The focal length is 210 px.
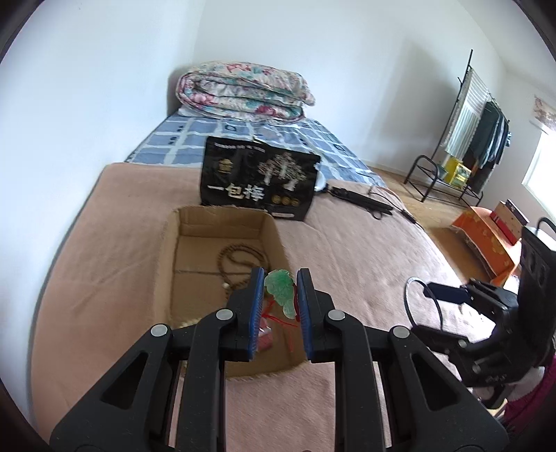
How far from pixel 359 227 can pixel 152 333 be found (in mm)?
523

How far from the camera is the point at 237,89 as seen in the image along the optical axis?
0.939 metres

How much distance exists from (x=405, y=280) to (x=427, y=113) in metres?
2.169

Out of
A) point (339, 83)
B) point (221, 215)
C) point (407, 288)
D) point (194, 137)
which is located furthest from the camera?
point (339, 83)

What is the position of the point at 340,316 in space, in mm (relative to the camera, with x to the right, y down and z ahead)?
(24, 38, 76)

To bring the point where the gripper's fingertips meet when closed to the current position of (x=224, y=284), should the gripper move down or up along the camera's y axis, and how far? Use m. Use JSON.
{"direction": "down", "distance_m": 0.063}

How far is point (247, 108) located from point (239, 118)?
69 mm

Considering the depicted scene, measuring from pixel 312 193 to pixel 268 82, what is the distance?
2.620ft

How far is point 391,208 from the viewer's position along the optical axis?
0.608 metres

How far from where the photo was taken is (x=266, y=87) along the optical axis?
0.942 m

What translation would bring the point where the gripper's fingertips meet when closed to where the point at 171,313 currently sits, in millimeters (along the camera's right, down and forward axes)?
(-146, 93, 115)

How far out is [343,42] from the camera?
1174 mm

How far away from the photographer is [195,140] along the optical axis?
0.729m

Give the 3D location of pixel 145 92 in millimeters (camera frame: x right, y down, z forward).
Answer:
(-488, -463, 568)

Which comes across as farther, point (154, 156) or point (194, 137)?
point (194, 137)

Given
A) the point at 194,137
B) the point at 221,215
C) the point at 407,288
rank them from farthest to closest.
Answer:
1. the point at 194,137
2. the point at 407,288
3. the point at 221,215

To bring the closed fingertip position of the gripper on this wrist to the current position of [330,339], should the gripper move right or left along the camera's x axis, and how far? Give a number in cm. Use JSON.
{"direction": "right", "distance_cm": 1.9}

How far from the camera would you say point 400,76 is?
138.1cm

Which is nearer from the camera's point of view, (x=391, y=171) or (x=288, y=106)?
(x=288, y=106)

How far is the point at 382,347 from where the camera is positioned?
6.3cm

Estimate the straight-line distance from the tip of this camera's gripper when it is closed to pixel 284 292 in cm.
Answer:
1.6

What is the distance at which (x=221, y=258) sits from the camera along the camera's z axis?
0.341 metres

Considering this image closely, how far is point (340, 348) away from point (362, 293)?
33.4cm

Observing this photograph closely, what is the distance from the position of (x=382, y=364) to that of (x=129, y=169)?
0.606 m

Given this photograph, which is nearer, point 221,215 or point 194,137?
point 221,215

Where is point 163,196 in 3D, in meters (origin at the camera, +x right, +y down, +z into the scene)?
(-0.256, -0.050, 0.427)

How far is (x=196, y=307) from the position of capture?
0.871 feet
